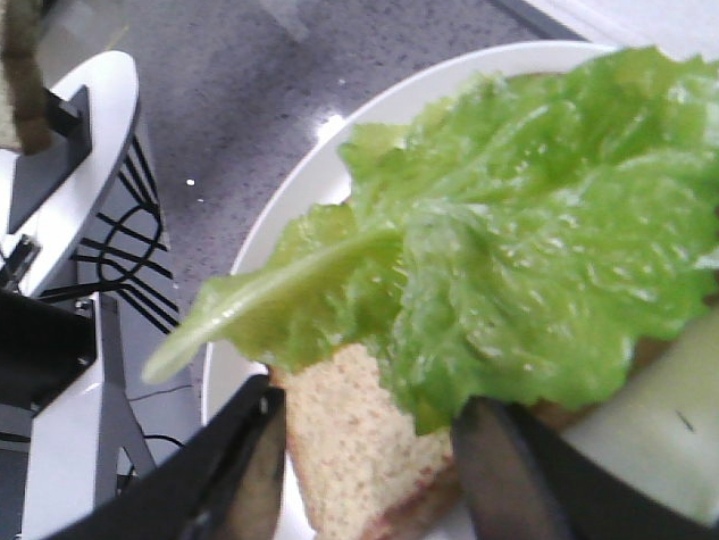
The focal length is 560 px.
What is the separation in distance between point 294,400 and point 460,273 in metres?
0.081

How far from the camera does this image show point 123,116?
81.5cm

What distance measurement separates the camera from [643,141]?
0.133m

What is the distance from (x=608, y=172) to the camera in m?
0.130

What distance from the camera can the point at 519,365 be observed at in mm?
113

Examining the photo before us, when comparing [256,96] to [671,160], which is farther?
[256,96]

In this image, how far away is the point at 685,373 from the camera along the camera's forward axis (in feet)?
0.439

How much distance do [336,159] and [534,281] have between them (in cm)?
12.9

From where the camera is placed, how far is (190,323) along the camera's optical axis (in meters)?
0.164

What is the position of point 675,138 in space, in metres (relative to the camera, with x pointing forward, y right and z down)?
(0.129, 0.072, -0.030)

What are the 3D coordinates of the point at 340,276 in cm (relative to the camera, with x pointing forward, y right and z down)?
(16.6, -0.6, 0.2)

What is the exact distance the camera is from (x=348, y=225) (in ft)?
0.583

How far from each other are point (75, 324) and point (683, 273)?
501 millimetres

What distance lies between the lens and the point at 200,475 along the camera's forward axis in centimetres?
7.7

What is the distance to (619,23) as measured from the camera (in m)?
0.189

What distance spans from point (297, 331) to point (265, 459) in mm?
73

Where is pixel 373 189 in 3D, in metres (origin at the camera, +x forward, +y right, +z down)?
(0.176, 0.004, -0.025)

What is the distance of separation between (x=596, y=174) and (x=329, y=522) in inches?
4.47

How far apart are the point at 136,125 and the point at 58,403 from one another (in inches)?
17.92

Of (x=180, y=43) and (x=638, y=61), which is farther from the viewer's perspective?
(x=180, y=43)

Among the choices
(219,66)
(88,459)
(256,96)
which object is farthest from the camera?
(88,459)

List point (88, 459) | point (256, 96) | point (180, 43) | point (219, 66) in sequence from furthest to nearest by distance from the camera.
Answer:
point (88, 459), point (180, 43), point (219, 66), point (256, 96)
